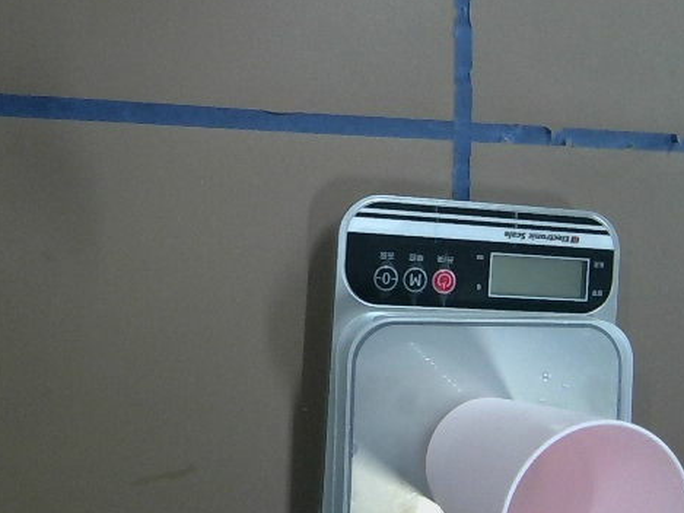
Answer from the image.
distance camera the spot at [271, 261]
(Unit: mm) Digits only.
324
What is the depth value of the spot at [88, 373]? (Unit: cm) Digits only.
30
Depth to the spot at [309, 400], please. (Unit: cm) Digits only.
33
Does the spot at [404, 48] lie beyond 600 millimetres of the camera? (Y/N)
N
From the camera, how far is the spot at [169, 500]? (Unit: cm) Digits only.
31
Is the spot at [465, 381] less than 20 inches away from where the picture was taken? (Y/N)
Y
